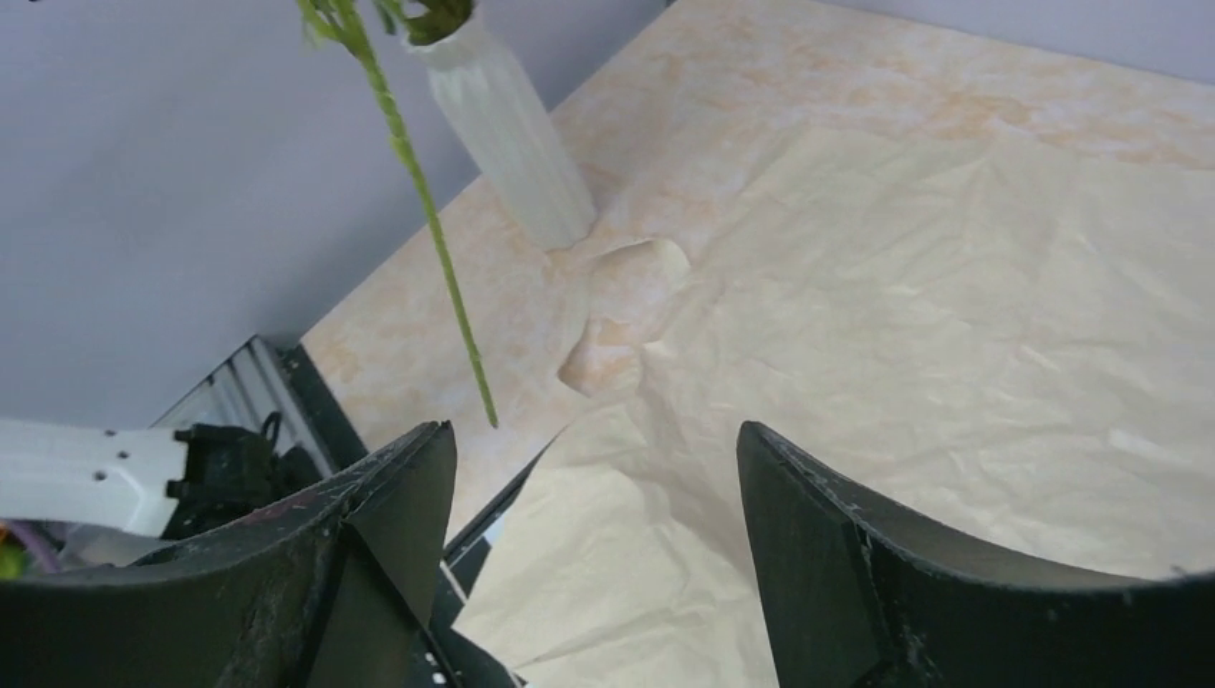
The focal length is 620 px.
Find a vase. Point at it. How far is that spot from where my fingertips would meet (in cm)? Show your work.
Where the fingertips would meet: at (591, 434), depth: about 14.9 cm
Vase: at (483, 89), depth: about 49.2 cm
Ahead = object depth - fingertip depth = 49.2 - 14.9 = 34.3 cm
Right of the fingertips: about -9.5 cm
Down from the fingertips: about -22.7 cm
Distance = sqrt(ahead^2 + right^2 + down^2) = sqrt(34.3^2 + (-9.5)^2 + (-22.7)^2) = 42.2 cm
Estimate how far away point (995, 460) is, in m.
0.400
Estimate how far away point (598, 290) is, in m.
0.602
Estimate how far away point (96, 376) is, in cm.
67.4
